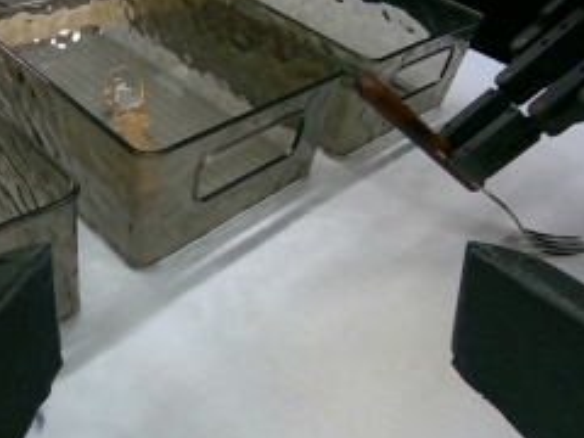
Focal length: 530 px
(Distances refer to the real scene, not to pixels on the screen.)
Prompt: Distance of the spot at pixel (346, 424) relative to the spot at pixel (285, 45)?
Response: Around 22.6 centimetres

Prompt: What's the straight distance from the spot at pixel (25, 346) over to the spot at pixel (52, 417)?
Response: Around 15.2 centimetres

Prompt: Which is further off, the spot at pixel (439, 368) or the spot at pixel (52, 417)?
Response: The spot at pixel (439, 368)

